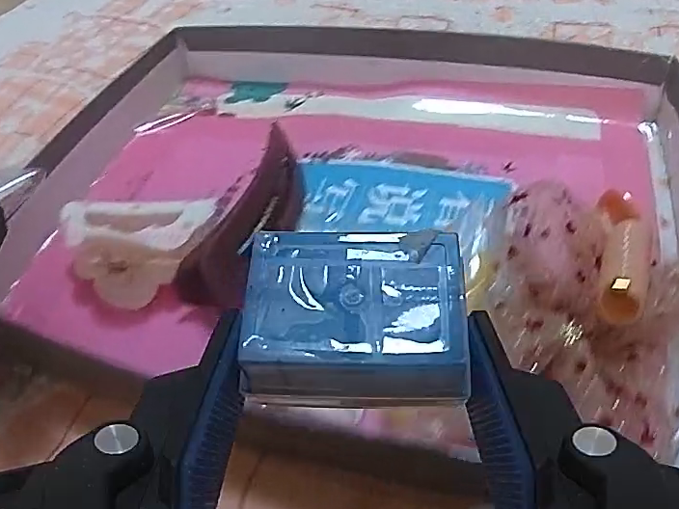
Operator: What's the camera's distance to the small blue packet (inches)?
Robot: The camera is 4.1in from the small blue packet.
Operator: width check, the small blue packet vs 2.2in: is it wider
(Y/N)
Robot: N
